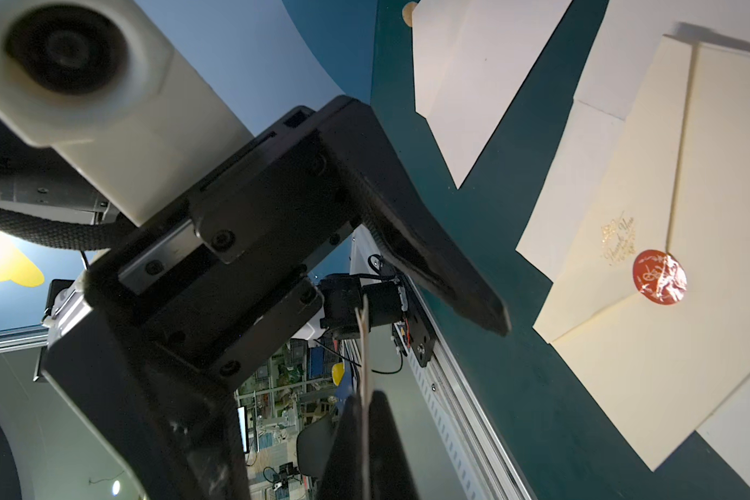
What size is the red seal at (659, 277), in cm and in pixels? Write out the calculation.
Real span: about 2.9 cm
Endpoints: (659, 251), (659, 303)
Span in pixels = 303 - 251 = 52 px
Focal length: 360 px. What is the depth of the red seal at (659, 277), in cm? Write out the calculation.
Depth = focal length * real span / span in pixels = 360 * 2.9 / 52 = 20.1 cm
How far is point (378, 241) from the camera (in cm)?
13.5
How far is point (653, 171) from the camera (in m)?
0.21
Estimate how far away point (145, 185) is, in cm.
11.5
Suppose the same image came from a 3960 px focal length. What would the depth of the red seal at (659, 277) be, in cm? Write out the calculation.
Depth = focal length * real span / span in pixels = 3960 * 2.9 / 52 = 220.8 cm
